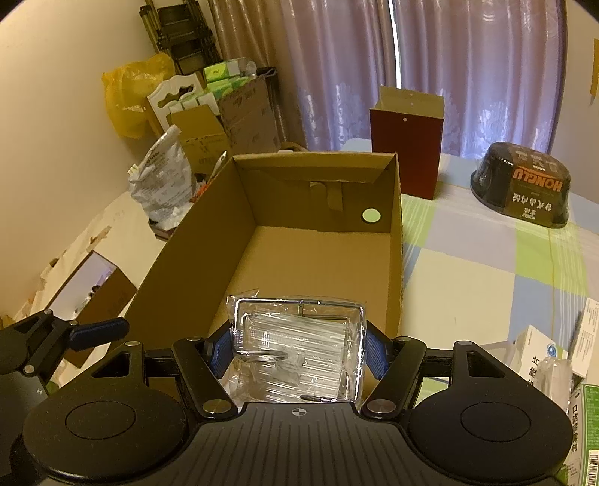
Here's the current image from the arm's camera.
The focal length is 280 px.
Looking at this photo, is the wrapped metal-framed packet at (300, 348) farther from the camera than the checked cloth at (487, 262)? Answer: No.
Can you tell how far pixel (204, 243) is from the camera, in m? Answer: That's 0.31 m.
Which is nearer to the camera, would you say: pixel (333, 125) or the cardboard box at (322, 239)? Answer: It's the cardboard box at (322, 239).
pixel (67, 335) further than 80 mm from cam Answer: Yes.
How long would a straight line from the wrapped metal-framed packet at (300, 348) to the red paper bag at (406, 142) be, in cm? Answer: 36 cm
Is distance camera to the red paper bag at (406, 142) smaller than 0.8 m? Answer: Yes.
